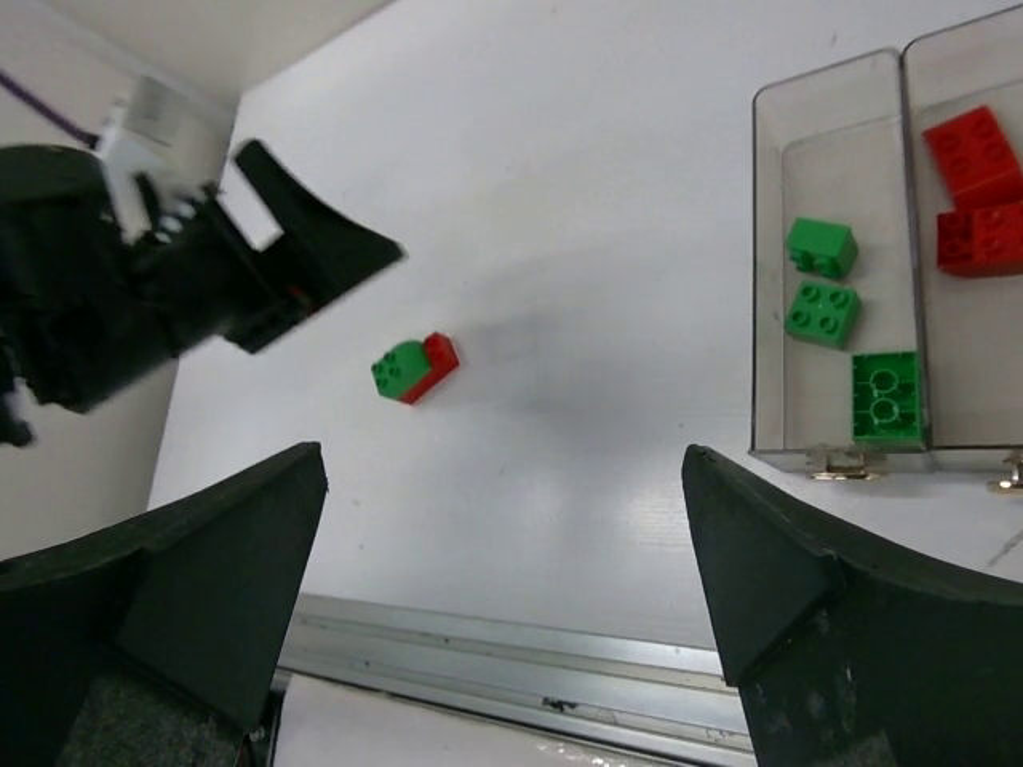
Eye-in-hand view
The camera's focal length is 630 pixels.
Should the green lego @ (886,379) be moved right or left so that it lands in the horizontal middle of the photo? Answer: Left.
Assuming the green brick @ (825,310) stays put, should the red lego @ (971,152) be carried down or up in the picture to reach it? Answer: Down.
hey, quick one: which side does the red lego @ (971,152) need to scoot toward to be centred horizontally in the picture? Answer: Left.
Should the red lego @ (971,152) go down or up in the frame in order to reach the green lego @ (886,379)? Answer: Down.
